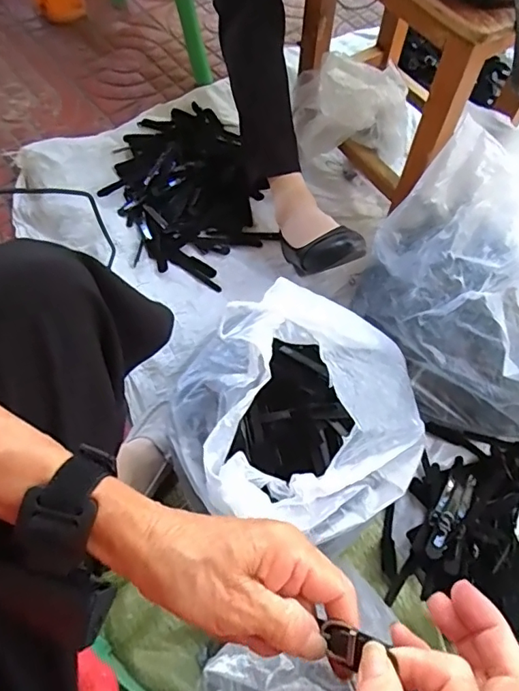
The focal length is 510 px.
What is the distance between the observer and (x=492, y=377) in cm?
62.9

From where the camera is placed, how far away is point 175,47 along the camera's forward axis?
1092mm

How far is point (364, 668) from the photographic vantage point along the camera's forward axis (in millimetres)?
242

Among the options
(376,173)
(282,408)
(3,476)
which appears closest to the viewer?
(3,476)

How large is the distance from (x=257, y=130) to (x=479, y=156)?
0.36 meters

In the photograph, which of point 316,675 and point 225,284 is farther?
point 225,284

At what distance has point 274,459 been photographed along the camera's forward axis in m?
0.60

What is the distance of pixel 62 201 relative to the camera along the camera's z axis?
85.4 cm

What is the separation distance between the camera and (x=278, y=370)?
24.50 inches

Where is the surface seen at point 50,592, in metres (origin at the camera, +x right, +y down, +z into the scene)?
(-0.108, 0.127, 0.287)

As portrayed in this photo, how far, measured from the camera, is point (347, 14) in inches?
43.46

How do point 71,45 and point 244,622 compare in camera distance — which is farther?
point 71,45

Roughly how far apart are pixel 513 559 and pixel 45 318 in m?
0.61

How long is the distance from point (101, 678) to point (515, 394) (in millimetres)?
513

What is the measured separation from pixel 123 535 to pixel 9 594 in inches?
3.23

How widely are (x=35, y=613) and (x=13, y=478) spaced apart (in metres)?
0.08

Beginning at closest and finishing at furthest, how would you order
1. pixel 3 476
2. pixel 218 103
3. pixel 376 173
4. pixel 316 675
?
1. pixel 3 476
2. pixel 316 675
3. pixel 376 173
4. pixel 218 103

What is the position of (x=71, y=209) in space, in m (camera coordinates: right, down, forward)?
(-0.315, -0.231, 0.859)

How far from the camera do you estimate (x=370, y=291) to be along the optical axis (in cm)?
69.5

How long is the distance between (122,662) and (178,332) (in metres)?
0.40

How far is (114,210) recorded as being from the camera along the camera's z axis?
0.84 metres

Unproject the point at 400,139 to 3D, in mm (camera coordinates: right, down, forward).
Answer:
(228, -334, 791)

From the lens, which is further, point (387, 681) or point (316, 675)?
point (316, 675)
